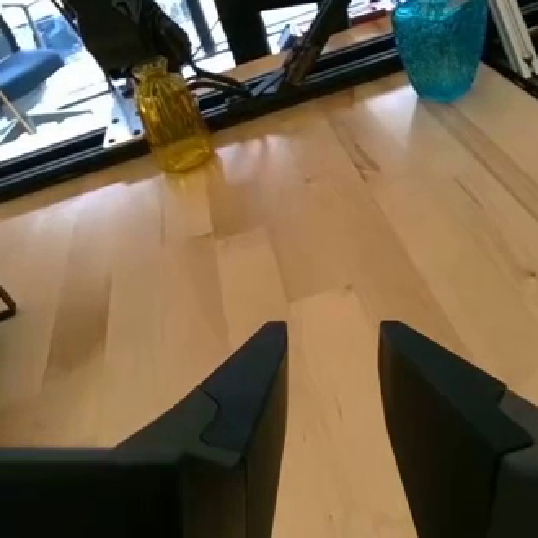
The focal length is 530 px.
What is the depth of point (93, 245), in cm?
49.4
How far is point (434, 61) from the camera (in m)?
0.504
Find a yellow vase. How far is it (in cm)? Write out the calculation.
Location: (167, 103)
Opposite edges: (152, 59), (188, 168)
Apparent size = √((188 − 152)² + (168 − 59)²) = 115 px
True size ≈ 11.2 cm
Depth = focal length × true size ÷ apparent size = 530 × 11.2 ÷ 115 = 51.6 cm
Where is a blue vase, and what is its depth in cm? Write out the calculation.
Location: (442, 17)
Opposite edges: (393, 27), (486, 27)
Apparent size = 486 − 393 = 93 px
True size ≈ 8.8 cm
Depth = focal length × true size ÷ apparent size = 530 × 8.8 ÷ 93 = 50.2 cm
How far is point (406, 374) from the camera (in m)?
0.087
